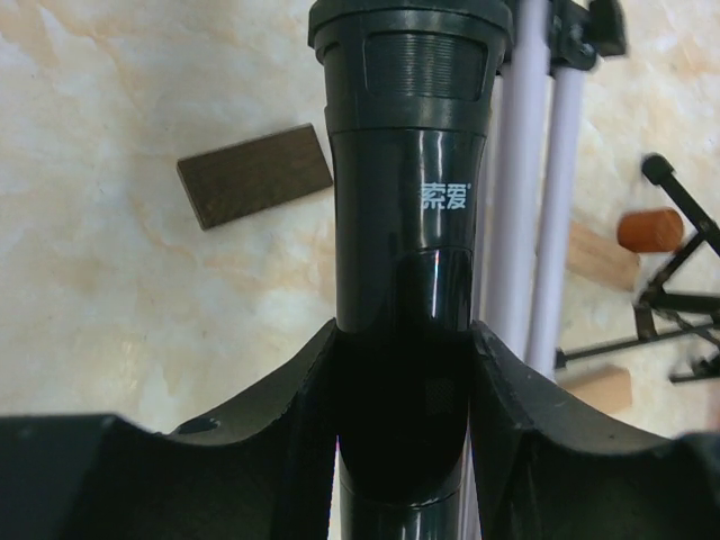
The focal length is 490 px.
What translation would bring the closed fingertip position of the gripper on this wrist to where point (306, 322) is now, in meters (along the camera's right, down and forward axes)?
(-0.039, 0.005, 0.085)

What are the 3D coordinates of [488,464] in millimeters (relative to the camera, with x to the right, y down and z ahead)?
(28, 42, 103)

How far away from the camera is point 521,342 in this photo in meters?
0.194

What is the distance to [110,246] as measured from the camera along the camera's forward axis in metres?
0.204

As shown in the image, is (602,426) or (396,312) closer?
(602,426)

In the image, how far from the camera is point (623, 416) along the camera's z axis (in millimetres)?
315

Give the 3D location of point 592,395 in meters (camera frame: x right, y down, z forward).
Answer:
(0.143, 0.077, 0.285)

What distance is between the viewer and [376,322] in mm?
116

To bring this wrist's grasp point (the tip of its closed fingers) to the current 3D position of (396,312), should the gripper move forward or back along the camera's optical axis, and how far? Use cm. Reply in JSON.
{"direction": "back", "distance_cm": 3.5}

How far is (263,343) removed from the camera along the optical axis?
0.226 meters

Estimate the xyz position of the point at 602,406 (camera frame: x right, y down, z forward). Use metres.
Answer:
(0.151, 0.085, 0.289)

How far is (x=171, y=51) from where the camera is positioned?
21.1cm

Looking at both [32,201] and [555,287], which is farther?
[555,287]

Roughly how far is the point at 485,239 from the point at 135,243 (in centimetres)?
14.4

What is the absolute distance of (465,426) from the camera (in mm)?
127

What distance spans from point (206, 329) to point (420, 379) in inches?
5.08

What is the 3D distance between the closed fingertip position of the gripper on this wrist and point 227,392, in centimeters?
10.8

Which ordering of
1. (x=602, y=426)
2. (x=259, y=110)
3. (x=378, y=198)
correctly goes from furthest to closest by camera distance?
(x=259, y=110) > (x=378, y=198) > (x=602, y=426)

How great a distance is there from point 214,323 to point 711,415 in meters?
0.375

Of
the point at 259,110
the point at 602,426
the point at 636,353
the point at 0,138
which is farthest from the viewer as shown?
the point at 636,353

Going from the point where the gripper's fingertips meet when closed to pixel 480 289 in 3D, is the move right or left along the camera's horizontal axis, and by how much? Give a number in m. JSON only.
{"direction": "right", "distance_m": 0.036}

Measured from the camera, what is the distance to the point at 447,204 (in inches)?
4.30

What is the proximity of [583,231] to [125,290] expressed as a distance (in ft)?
0.797

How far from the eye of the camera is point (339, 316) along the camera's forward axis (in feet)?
0.419

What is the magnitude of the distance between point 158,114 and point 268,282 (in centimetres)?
8.4

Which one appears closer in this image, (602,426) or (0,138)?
(602,426)

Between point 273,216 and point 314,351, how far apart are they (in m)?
0.122
